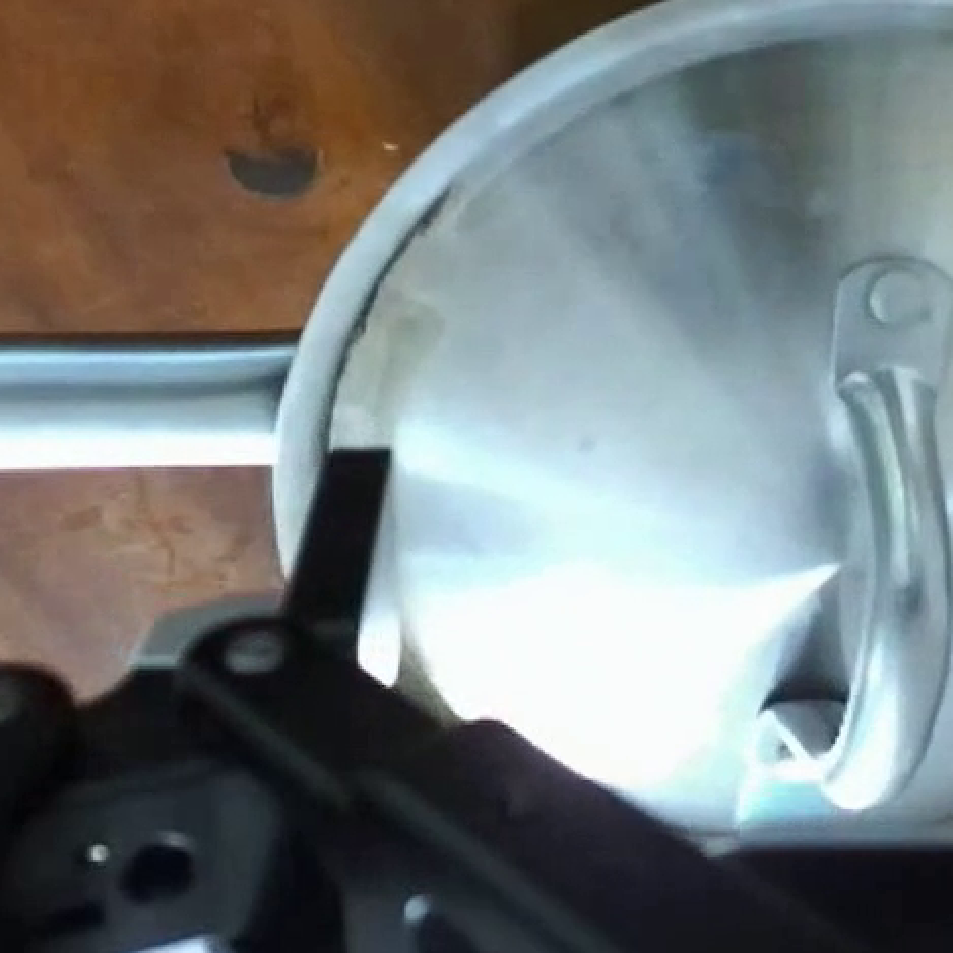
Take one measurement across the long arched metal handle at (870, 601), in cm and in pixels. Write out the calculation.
True size: about 8.4 cm
Opposite edges: (833, 804), (933, 267)
Apparent size = sqrt((933 - 833)^2 + (804 - 267)^2) = 546 px
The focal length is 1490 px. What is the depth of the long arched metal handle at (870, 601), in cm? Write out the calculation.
Distance from the camera = focal length * true size / apparent size = 1490 * 8.4 / 546 = 22.9 cm
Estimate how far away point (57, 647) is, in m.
0.379
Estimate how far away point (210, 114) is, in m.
0.318
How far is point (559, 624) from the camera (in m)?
0.270
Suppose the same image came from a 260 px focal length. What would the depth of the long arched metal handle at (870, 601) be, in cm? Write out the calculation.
Distance from the camera = focal length * true size / apparent size = 260 * 8.4 / 546 = 4.0 cm
